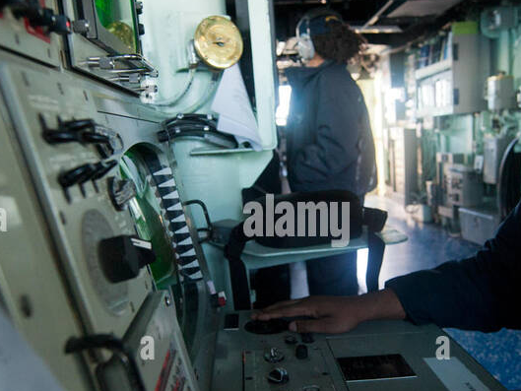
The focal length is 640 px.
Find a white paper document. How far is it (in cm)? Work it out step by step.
Position in the image: (235, 108)
Edges: (224, 71), (254, 147)
Span in the image = √((254 - 224)² + (147 - 71)²) = 82 px
True span ≈ 15.7 cm
Distance = focal length · true span / span in the image = 640 · 15.7 / 82 = 122.5 cm
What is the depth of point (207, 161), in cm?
132.5
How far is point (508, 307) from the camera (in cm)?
101.2
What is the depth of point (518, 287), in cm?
100.5
